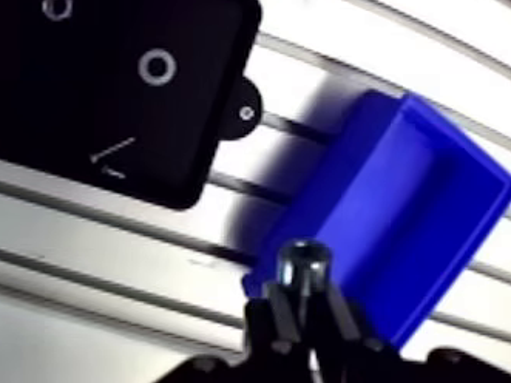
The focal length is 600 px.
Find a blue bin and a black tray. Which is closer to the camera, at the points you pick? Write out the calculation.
Blue bin: at (403, 213), depth ≈ 41.8 cm
Black tray: at (8, 88), depth ≈ 36.5 cm
Comparison: 36.5 < 41.8
Answer: black tray
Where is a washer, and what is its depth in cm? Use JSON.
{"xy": [159, 65], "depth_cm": 36.9}
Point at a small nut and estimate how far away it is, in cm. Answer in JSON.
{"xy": [56, 6], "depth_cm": 34.8}
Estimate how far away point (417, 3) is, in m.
0.364
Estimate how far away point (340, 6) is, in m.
0.364
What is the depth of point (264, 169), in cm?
40.3
